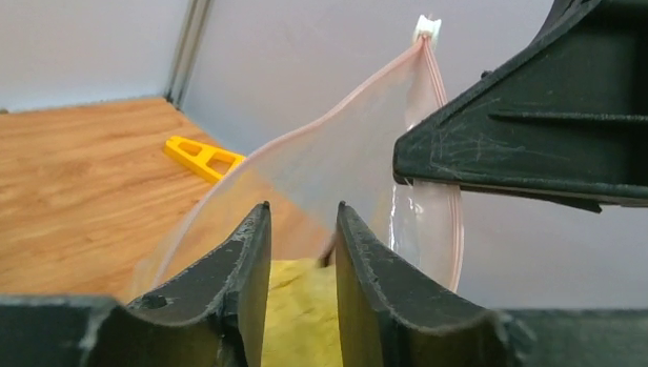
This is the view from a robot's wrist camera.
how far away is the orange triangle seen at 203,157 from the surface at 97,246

approx. 24.2 cm

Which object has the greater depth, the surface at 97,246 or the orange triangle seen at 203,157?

the orange triangle seen at 203,157

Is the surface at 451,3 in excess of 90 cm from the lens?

nope

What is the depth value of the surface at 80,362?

approx. 3.2 cm

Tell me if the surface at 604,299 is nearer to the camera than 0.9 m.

yep

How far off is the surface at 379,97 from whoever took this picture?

approx. 17.5 cm

